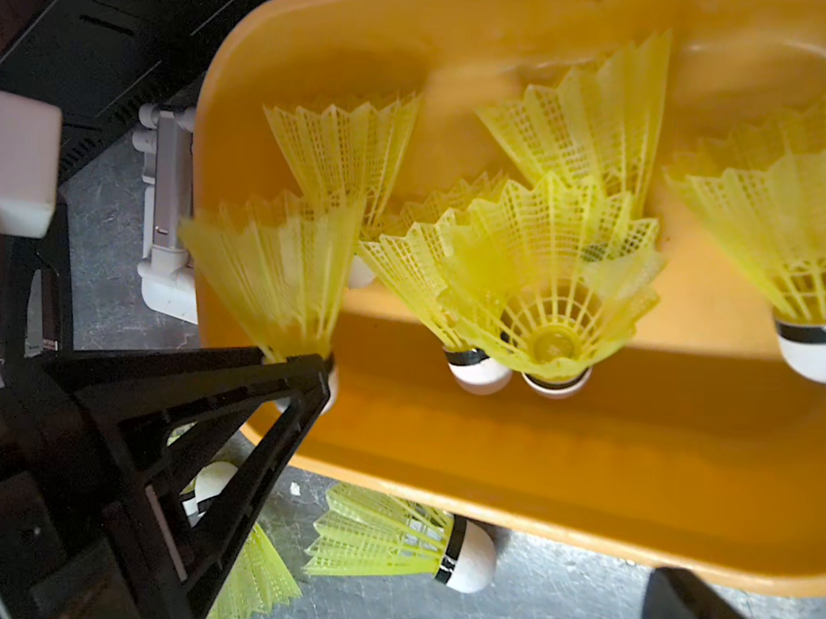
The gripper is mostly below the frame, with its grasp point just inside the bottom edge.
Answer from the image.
Prompt: Tell me how the hand must move, in its own frame, to be at the shuttlecock at x=795, y=189.
A: left 10.4 cm, then up 4.8 cm, then forward 7.4 cm B: left 10.4 cm, then down 4.8 cm, then forward 7.4 cm C: right 10.4 cm, then down 4.8 cm, then forward 7.4 cm D: right 10.4 cm, then up 4.8 cm, then forward 7.4 cm
Response: D

Prompt: distance from fingertips to the shallow orange-yellow plastic storage box at x=730, y=469?
A: 7.6 cm B: 14.9 cm
Response: B

